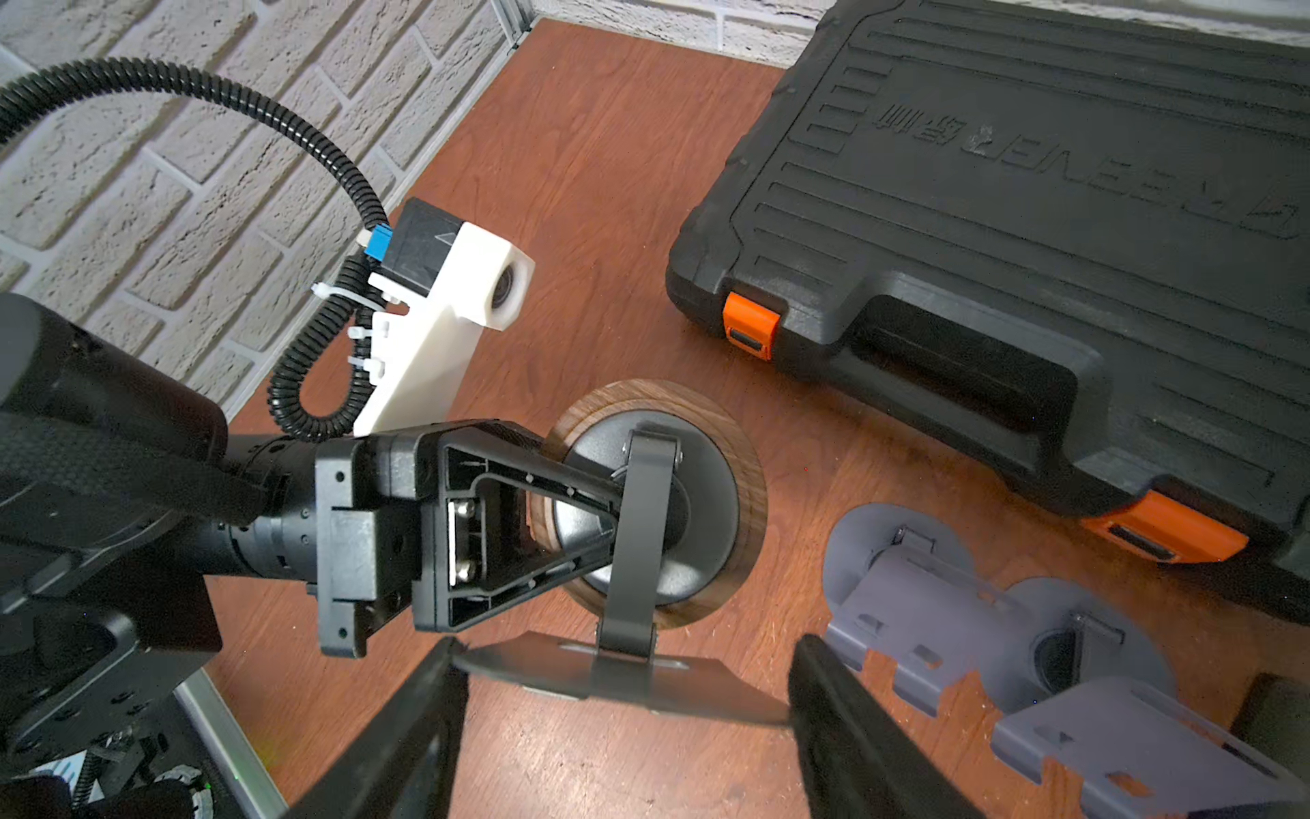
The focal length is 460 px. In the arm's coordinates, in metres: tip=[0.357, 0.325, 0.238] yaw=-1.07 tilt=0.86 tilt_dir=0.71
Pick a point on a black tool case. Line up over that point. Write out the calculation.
Black tool case: pixel (1029, 214)
Spot straight below the gripper: (715, 619)
Offset right in the picture ~ 0.192 m
Offset up in the picture ~ 0.201 m
Picture right, in the arm's axes = (cos(yaw), sin(yaw)) = (cos(-1.07), sin(-1.07)) = (0.480, -0.877)
Picture up, in the arm's axes = (-sin(yaw), cos(yaw)) = (0.877, 0.480)
Move = offset right * picture right + offset up * picture up = 0.192 * (0.480, -0.877) + 0.201 * (0.877, 0.480) = (0.268, -0.072) m
Target = tip + move = (0.357, 0.325) + (0.268, -0.072) = (0.625, 0.253) m
Length of the move = sqrt(0.268**2 + (-0.072)**2) = 0.278 m
Lined up to begin with (within 0.02 m)? 0.278 >= 0.02, so no
